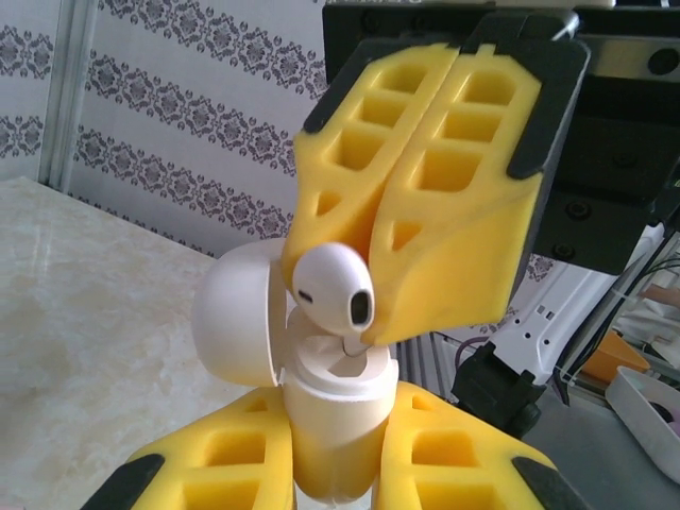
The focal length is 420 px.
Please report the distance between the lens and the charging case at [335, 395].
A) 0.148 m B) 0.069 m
B
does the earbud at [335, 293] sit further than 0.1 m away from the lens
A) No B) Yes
A
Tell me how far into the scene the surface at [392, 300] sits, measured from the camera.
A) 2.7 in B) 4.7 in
A
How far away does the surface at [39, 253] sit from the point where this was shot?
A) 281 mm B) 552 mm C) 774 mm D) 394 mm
B
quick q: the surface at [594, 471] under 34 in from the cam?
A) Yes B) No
A
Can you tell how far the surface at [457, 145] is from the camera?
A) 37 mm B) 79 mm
B
